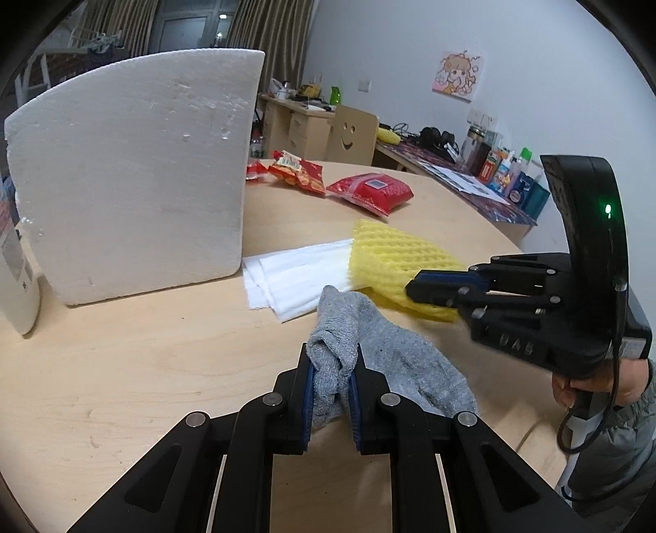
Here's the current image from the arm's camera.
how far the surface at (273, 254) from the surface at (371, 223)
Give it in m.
0.084 m
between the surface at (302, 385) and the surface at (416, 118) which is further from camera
The surface at (416, 118)
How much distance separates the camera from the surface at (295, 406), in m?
0.077 m
